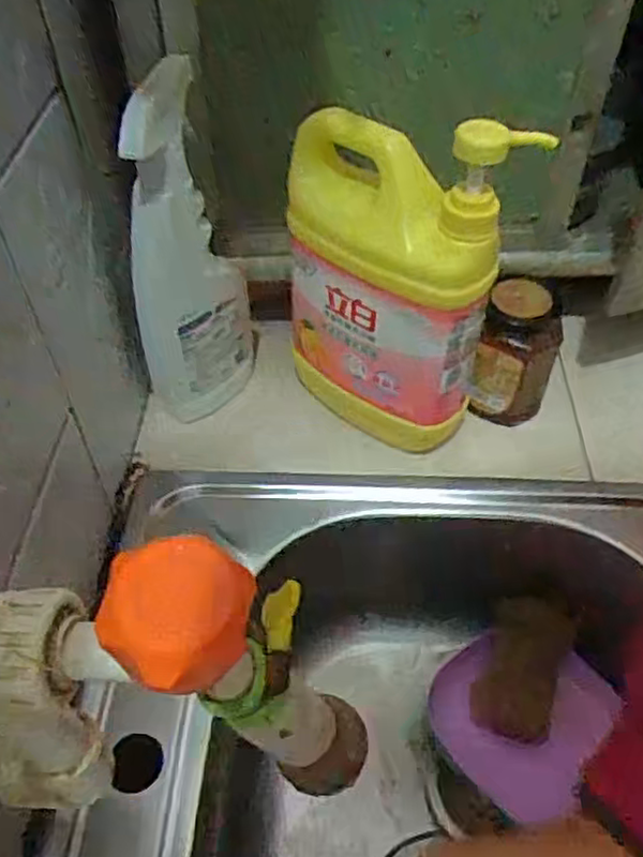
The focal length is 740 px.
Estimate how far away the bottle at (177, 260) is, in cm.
51.2
